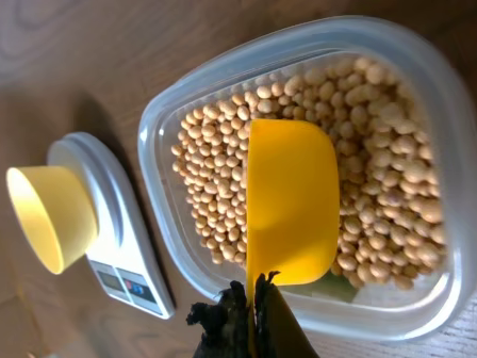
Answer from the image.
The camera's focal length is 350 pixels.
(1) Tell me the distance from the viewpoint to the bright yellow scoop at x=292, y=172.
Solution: 0.11 m
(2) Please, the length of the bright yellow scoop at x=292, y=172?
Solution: 0.06 m
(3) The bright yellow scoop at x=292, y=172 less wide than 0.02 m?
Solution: no
